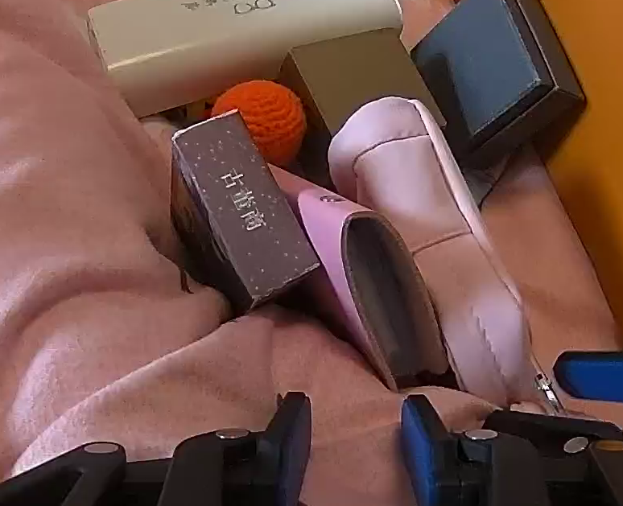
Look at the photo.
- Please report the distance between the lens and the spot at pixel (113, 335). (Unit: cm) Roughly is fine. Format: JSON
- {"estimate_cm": 14}
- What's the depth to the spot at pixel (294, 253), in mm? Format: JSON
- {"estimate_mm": 172}
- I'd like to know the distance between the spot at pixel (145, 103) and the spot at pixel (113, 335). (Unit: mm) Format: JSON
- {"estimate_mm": 152}
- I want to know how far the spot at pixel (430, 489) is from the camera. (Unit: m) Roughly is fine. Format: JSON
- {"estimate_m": 0.10}
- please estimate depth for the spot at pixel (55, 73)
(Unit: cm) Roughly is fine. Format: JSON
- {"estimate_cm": 20}
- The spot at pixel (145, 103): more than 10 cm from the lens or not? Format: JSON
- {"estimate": true}
